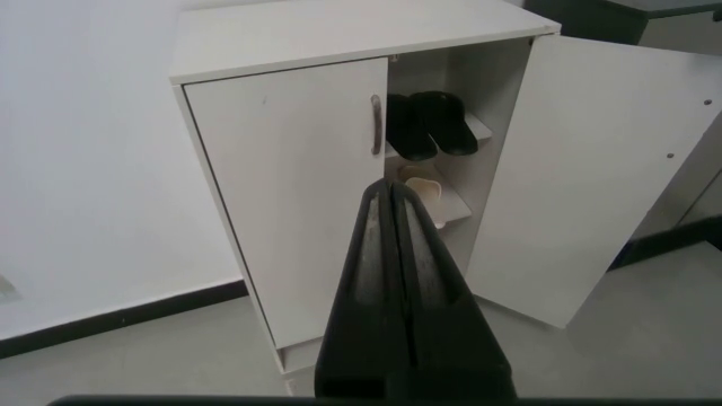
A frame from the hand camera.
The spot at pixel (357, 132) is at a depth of 51.1 cm.
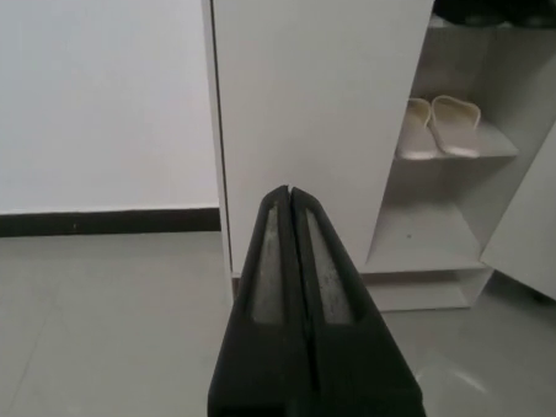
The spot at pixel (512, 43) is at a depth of 71.3 cm.
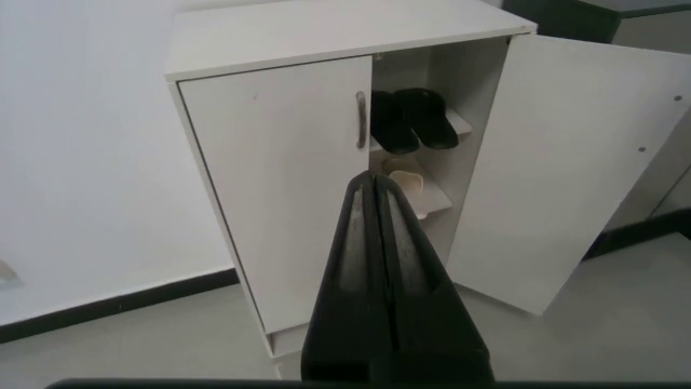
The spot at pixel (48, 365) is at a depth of 91.5 cm.
